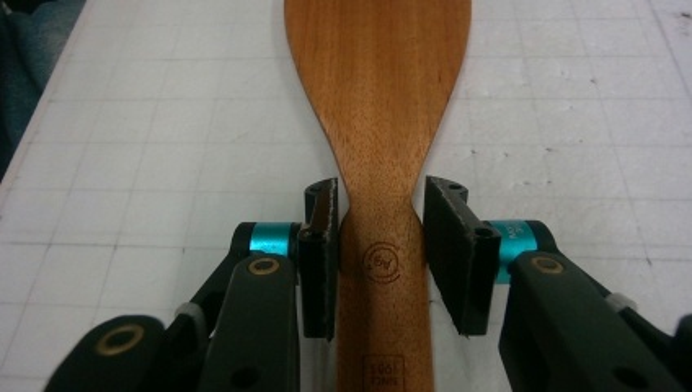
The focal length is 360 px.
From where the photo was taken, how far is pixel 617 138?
0.12 metres

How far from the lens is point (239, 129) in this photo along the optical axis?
13.1 cm

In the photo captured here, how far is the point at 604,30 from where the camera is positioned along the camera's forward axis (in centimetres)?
14.0

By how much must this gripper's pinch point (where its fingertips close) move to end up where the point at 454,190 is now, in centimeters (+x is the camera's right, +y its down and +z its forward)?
(1.7, -0.8, -2.8)

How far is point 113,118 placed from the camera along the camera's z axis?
137 millimetres

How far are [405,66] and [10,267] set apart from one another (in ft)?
0.48

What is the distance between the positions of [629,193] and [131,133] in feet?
0.58

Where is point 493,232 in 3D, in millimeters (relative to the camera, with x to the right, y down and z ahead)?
(28, 7, 68)

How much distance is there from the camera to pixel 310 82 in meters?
0.12

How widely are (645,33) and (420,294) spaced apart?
14.3 cm

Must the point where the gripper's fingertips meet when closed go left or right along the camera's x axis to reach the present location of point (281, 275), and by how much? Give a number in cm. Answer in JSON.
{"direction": "left", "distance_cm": 2.1}

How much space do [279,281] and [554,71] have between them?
0.13 m

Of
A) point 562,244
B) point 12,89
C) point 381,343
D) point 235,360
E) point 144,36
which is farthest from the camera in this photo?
point 12,89

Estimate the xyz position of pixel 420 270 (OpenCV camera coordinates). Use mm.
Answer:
(18, 19, 88)

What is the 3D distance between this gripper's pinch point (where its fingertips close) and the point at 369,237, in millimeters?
21

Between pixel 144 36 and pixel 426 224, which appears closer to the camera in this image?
pixel 426 224

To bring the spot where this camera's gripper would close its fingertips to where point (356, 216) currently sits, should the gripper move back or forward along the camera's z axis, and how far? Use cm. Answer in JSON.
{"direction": "back", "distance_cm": 1.7}

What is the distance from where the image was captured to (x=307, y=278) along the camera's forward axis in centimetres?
7.2

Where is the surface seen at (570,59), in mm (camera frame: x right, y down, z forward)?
(86, -52, 136)

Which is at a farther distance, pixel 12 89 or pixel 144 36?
pixel 12 89

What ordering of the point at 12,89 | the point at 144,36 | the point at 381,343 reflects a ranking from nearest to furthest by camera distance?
the point at 381,343 → the point at 144,36 → the point at 12,89

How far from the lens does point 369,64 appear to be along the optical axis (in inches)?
4.83

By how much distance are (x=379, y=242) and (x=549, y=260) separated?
39 millimetres

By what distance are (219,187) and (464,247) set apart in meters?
0.09

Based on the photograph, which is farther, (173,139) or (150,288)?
(173,139)

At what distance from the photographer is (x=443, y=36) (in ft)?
0.43

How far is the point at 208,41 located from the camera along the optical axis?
0.493ft
